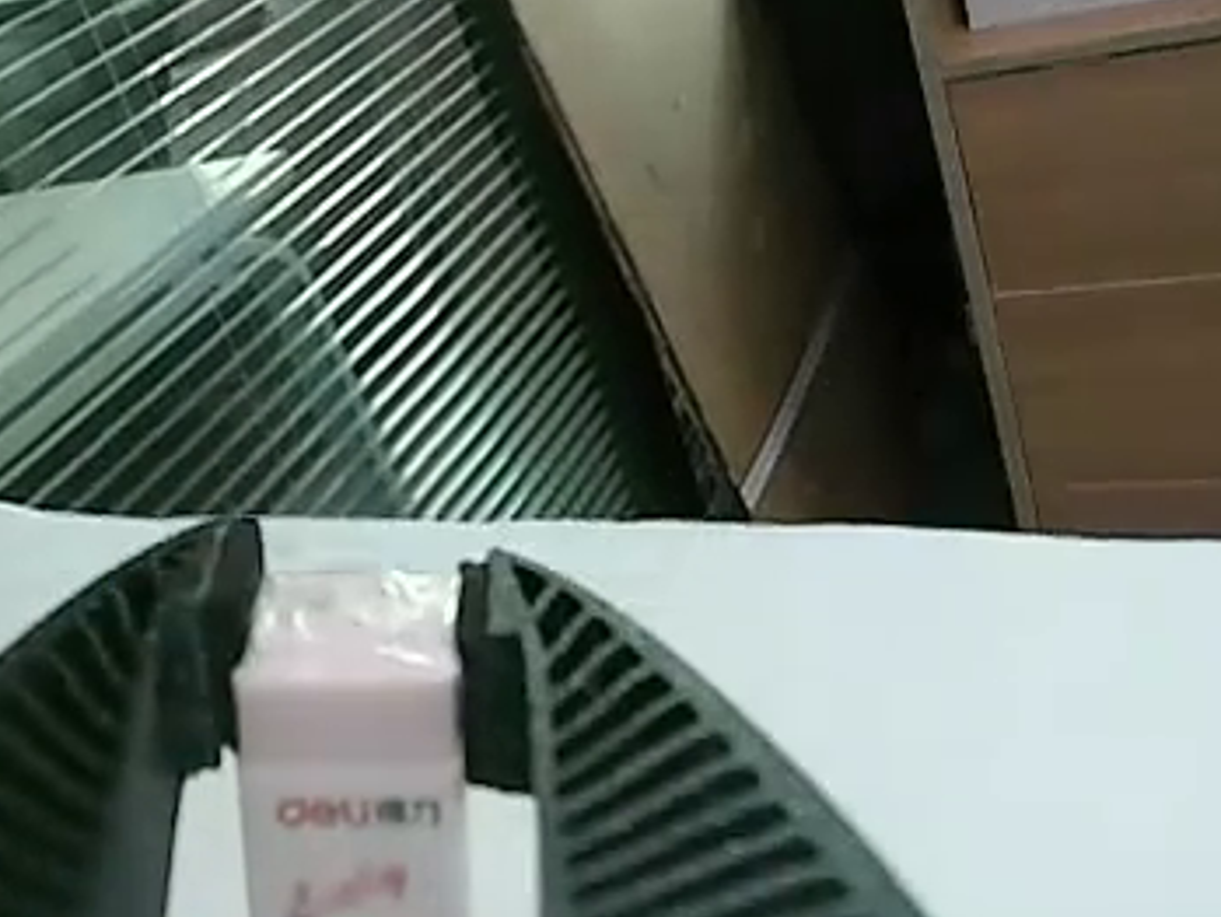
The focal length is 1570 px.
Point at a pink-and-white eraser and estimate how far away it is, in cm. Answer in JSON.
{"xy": [348, 908], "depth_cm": 13.0}
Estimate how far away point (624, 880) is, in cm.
9.1
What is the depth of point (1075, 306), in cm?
121.5
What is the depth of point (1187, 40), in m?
1.077
